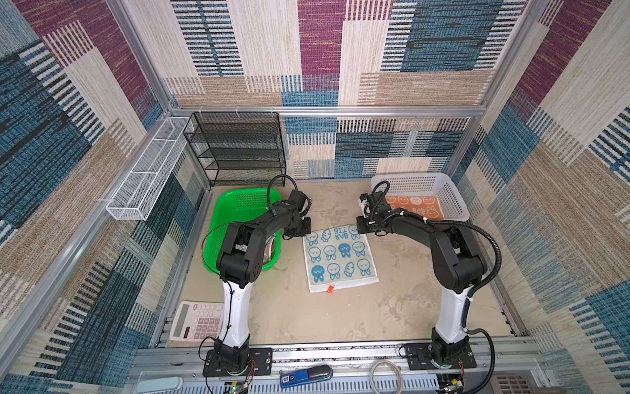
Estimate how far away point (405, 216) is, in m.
0.69
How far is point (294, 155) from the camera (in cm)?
115.3
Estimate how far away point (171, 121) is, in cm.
91.9
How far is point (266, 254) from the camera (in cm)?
89.8
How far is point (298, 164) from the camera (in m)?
1.19
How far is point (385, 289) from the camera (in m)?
0.88
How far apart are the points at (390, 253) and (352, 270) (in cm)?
17.3
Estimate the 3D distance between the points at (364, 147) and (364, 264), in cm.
52.3
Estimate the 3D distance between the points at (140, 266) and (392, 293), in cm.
84.3
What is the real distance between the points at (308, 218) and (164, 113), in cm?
66.5
